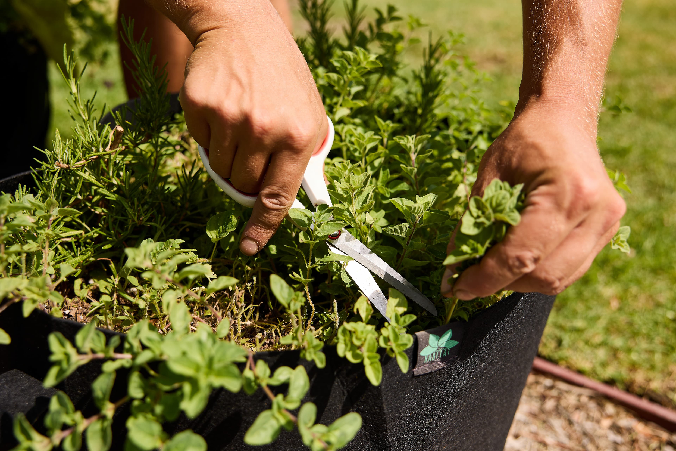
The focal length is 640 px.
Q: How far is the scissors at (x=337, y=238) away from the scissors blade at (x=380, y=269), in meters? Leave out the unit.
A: 0.038
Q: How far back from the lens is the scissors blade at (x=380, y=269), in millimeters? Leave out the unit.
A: 441
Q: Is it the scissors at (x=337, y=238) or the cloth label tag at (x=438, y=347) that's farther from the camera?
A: scissors
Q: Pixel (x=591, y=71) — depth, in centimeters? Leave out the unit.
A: 44.8
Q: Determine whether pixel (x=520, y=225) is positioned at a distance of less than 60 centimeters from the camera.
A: yes
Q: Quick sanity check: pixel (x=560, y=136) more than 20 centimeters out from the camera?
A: yes
